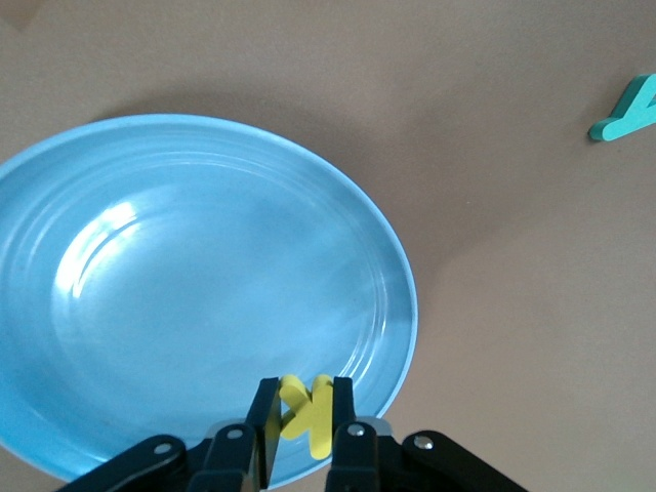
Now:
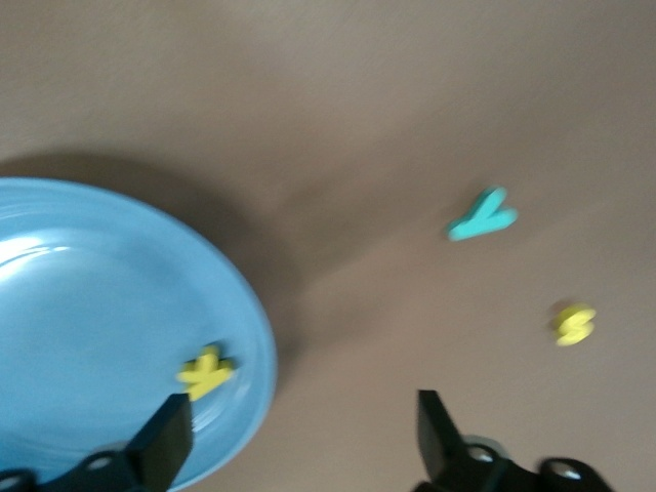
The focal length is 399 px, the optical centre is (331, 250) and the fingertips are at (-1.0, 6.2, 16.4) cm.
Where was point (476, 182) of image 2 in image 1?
[619, 75]
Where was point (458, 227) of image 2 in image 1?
[612, 123]
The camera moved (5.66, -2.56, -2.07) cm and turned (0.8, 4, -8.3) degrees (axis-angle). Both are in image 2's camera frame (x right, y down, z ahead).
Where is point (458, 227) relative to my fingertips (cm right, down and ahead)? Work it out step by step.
Match in image 1: (612, 123)
Lens distortion: small
Without the rotation = (612, 123) rotated by (-0.8, -4, 8.3) degrees = (585, 173)
Parallax in x = 585 - 458 = 127 px
Pixels from centre = 585 - 331 = 254 px
Depth = (focal length * move right - pixels from centre * move ahead) / parallax = (399 * 5.66 - 254 * (-2.07)) / 127 = (2258.34 - (-525.78)) / 127 = 2784.12 / 127 = 21.9 cm
Right of the camera = (x - centre x) * depth / focal length = (458 - 331) * 21.9 / 399 = 7.0 cm
Down from the camera = (y - centre y) * depth / focal length = (227 - 250) * 21.9 / 399 = -1.3 cm
Offset = (right, down, depth) - fingertips = (7.0, -1.3, 21.9) - (-1.0, 6.2, 16.4) = (8.0, -7.5, 5.5) cm
Between the fingers? no
